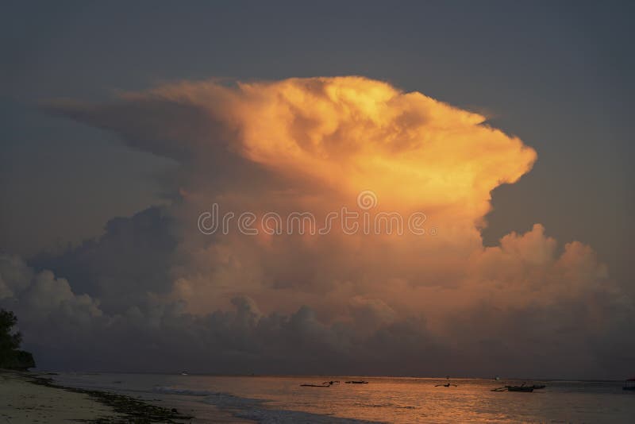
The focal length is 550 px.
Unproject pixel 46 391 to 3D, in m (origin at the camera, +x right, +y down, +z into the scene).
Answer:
(-33.36, 22.03, 68.12)

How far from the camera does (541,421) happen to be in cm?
7512

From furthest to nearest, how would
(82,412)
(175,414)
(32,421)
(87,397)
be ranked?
(87,397) → (175,414) → (82,412) → (32,421)

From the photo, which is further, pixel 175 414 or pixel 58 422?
pixel 175 414

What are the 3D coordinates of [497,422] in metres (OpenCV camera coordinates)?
(23.36, 27.28, 71.94)

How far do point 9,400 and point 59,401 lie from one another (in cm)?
647

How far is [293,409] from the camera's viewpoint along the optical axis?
78875mm

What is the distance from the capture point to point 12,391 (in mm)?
59156

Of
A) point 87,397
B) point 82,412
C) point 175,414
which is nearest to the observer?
point 82,412

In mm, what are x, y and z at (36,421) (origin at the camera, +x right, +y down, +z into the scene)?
(-18458, 13720, 36312)

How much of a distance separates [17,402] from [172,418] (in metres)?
13.0

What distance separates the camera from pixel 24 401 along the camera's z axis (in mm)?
49656

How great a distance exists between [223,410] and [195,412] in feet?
26.4

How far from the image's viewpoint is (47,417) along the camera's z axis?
129 feet

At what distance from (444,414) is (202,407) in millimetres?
33852

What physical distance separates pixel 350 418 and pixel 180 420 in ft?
82.0

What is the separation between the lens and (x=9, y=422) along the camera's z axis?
113 ft

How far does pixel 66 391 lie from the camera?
7669cm

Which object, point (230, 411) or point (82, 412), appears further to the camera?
point (230, 411)

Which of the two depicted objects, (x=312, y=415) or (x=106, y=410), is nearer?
(x=106, y=410)

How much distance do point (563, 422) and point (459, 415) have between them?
13702 mm

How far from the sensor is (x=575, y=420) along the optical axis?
77688 mm

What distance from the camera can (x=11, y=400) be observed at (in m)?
49.0
